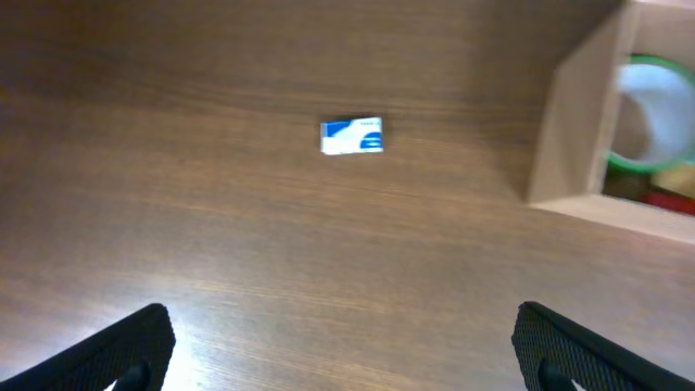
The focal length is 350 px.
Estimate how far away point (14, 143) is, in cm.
38.8
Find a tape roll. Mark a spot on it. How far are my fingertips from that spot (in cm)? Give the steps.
Where the fingertips would meet: pixel (345, 321), depth ~ 9.5 cm
Tape roll: pixel (655, 131), depth ~ 30.1 cm
Forward = object depth - fingertip depth = 30.1 - 9.5 = 20.6 cm
Right of the fingertips ~ 26.6 cm
Down from the fingertips ~ -8.9 cm
Straight-line distance = sqrt(forward**2 + right**2 + down**2) = sqrt(20.6**2 + 26.6**2 + (-8.9)**2) = 34.8 cm
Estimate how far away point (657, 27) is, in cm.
24.8
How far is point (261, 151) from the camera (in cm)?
35.3
